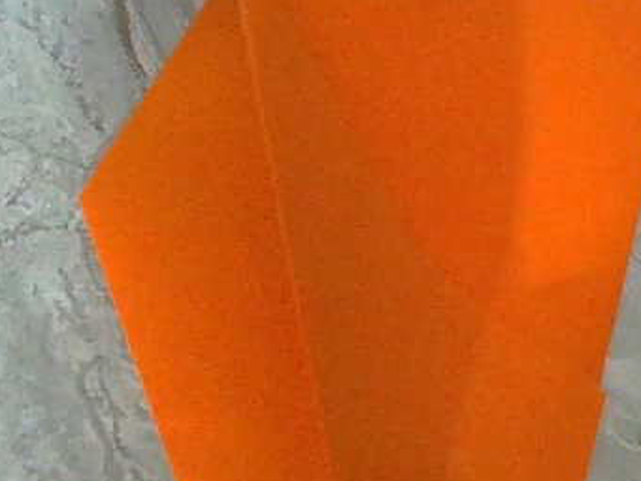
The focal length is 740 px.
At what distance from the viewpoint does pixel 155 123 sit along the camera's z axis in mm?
138

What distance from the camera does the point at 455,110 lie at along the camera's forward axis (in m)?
0.13

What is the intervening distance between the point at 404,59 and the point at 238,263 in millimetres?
44

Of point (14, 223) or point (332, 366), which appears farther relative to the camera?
point (14, 223)

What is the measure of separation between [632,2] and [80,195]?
11.2 cm

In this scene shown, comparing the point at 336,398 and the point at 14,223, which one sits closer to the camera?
the point at 336,398

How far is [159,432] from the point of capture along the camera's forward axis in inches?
4.71

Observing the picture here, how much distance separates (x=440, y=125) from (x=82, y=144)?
0.217ft

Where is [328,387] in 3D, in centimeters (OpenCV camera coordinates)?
(0.1, 2.0, 10.0)

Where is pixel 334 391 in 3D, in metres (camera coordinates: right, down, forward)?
(0.002, 0.021, 0.101)

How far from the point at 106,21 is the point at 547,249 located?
0.10 metres

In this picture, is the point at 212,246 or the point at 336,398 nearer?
the point at 336,398

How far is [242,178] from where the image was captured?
0.423 ft

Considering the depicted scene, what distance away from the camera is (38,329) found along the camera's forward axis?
0.13 metres

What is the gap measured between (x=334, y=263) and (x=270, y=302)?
18mm

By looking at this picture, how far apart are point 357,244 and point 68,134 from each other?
6.2cm

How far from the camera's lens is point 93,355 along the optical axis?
124mm

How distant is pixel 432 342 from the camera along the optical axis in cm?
11.8

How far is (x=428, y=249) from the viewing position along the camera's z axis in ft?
0.41

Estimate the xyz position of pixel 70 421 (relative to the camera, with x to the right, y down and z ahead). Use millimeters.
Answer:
(-39, 29, 120)

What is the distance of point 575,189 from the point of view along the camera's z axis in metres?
0.13
